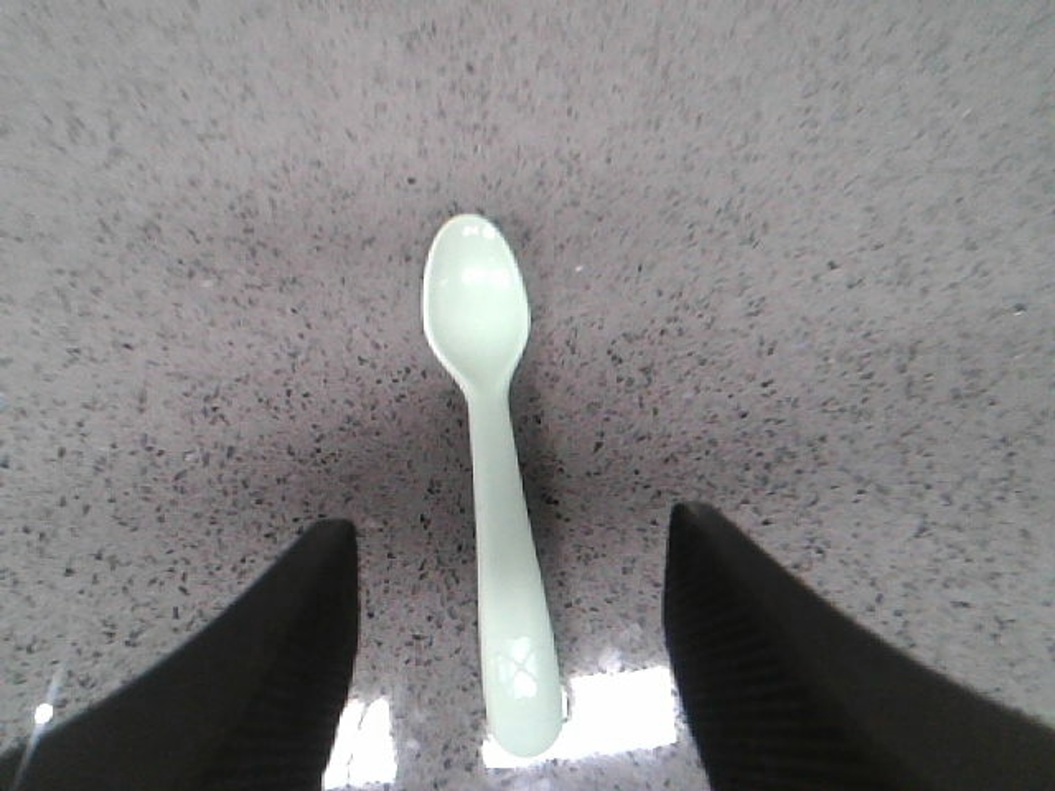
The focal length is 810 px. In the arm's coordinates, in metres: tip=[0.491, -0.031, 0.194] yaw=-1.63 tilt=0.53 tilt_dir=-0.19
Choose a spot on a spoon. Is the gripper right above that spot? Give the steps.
Spoon: pixel (473, 297)
Going straight down, the gripper lands at: (466, 517)
Gap right in the picture ≈ 0.000 m
Gap up in the picture ≈ 0.068 m
Picture right, in the arm's axes = (cos(yaw), sin(yaw)) = (cos(-1.63), sin(-1.63)) = (-0.059, -0.998)
Picture up, in the arm's axes = (-sin(yaw), cos(yaw)) = (0.998, -0.059)
Move = gap right × picture right + gap up × picture up = 0.000 × (-0.059, -0.998) + 0.068 × (0.998, -0.059) = (0.068, -0.004) m
Target = tip + move = (0.491, -0.031) + (0.068, -0.004) = (0.559, -0.035) m
Length of the move = √(0.068² + (-0.004)²) = 0.068 m
Lined up (within 0.02 m)? 0.068 ≥ 0.02, so no
